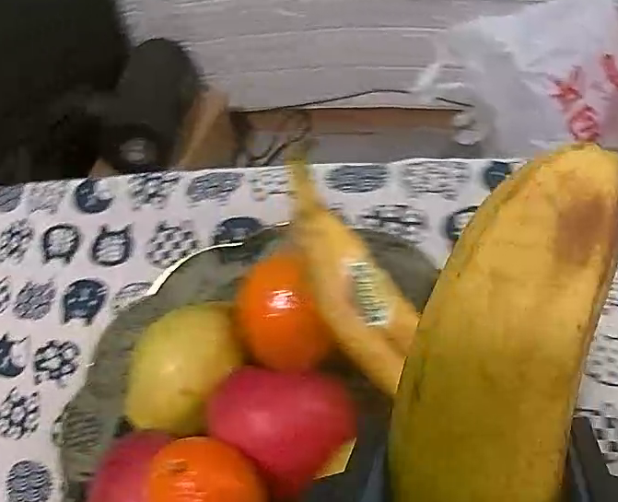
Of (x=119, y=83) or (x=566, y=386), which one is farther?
(x=119, y=83)

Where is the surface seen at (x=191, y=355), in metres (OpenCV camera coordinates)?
(-0.060, 0.050, 0.274)

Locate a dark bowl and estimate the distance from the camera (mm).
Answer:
(107,346), 309 mm

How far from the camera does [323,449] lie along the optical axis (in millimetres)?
226

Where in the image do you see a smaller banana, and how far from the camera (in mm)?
[346, 291], 244 mm

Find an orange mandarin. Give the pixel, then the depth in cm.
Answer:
[204, 498], 19.5 cm

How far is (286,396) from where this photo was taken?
23.5 cm

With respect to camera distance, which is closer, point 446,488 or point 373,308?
point 446,488

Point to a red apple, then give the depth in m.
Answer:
(282,429), 0.227 m

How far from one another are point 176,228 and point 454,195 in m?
0.191

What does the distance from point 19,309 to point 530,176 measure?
396 mm

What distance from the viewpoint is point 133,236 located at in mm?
399

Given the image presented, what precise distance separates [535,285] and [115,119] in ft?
2.605

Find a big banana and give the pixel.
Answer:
(512, 429)

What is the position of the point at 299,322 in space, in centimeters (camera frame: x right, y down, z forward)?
(-0.5, 3.4, 27.1)

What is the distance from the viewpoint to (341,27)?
0.843 m

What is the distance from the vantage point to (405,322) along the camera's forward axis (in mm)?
241

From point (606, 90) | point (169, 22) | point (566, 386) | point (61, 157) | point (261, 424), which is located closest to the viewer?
point (566, 386)

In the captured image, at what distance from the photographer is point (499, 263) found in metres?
0.102

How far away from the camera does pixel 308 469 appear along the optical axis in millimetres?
223

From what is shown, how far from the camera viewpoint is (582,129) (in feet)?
2.241

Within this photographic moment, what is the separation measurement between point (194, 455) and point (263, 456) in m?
0.033

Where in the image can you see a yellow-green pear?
[180, 369]
